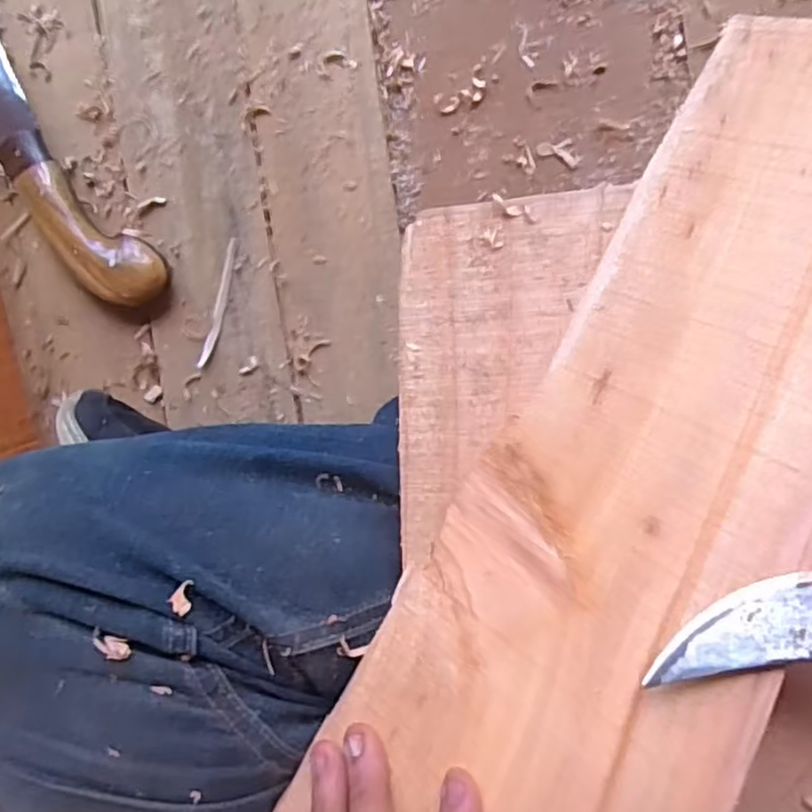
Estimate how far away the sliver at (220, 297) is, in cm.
48.0
